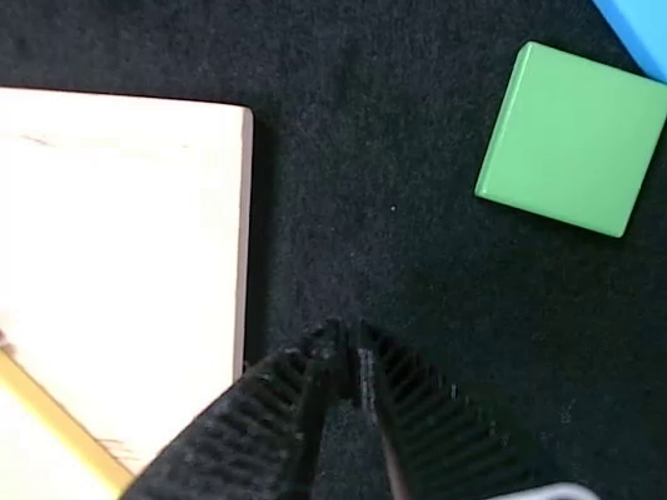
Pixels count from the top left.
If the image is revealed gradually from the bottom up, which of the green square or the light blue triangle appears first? the green square
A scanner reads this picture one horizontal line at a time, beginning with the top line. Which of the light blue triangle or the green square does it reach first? the light blue triangle
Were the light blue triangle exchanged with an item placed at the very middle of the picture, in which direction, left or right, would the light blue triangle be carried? left
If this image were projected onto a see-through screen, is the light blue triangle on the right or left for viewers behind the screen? left
